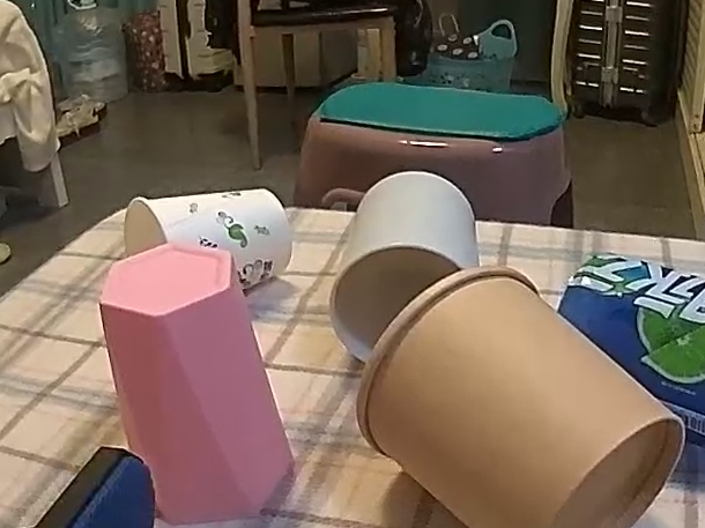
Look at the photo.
Imagine showing someone this image flipped left-to-right; which object would they see farther right, the plain white cup at pixel column 412, row 229 or the pink hexagonal cup at pixel column 200, row 416?
(a) the pink hexagonal cup
(b) the plain white cup
(a)
Does the brown paper cup at pixel column 483, row 391 fall short of being as far from the camera as the plain white cup at pixel column 412, row 229?
(a) yes
(b) no
(a)
With two side-by-side cameras at this spot, which would have the smaller pixel offset between views: the plain white cup at pixel column 412, row 229 or the brown paper cup at pixel column 483, row 391?
(a) the plain white cup
(b) the brown paper cup
(a)
Is the horizontal gap from the brown paper cup at pixel column 483, row 391 to the left edge bigger than half the image width?
(a) yes
(b) no
(a)
Suppose a tracker confused the two and placed the plain white cup at pixel column 412, row 229 at the pink hexagonal cup at pixel column 200, row 416's location. In the image, is its error toward the right or left?
(a) right
(b) left
(b)
